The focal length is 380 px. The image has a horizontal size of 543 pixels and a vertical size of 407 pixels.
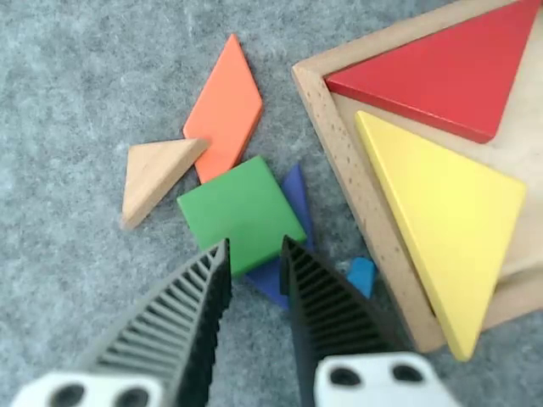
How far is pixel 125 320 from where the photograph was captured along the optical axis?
0.09m

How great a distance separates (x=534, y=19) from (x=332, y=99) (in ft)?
0.32

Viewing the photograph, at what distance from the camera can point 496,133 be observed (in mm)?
154

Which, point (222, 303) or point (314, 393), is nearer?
point (314, 393)

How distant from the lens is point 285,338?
14.4cm

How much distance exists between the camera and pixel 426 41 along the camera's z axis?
157mm

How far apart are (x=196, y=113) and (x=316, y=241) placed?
0.236 feet

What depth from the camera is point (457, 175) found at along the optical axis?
0.14 meters

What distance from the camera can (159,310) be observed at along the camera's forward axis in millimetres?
93

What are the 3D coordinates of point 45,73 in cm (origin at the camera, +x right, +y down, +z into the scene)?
(-10.2, -5.9, 17.4)

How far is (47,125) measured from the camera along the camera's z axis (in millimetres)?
169

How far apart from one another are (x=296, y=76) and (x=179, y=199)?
0.07m

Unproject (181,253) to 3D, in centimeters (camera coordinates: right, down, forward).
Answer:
(-3.6, 2.0, 15.3)

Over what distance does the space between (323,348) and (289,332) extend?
2.26 inches

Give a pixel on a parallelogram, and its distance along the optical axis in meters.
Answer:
[225,114], 0.157 meters

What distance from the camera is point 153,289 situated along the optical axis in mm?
101

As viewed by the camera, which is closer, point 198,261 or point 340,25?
point 198,261

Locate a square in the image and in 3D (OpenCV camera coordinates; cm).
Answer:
(242, 213), at (-1.0, 0.3, 13.7)

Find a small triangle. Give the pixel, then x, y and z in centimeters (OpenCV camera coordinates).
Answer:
(157, 174), at (-4.5, -1.2, 15.3)

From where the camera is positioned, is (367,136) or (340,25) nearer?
(367,136)
